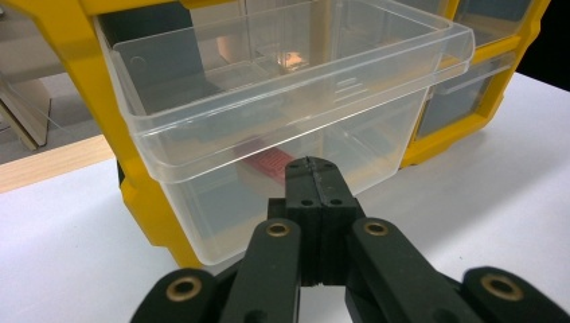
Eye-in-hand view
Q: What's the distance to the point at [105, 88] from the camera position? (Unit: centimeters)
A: 13.1 centimeters
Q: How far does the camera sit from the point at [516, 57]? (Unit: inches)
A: 11.9 inches
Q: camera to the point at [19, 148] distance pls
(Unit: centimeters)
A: 148.8 centimeters
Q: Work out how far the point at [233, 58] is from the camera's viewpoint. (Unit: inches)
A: 6.6 inches
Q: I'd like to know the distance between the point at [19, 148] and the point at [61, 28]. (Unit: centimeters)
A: 188.1 centimeters
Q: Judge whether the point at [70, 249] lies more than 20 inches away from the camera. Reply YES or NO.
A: NO
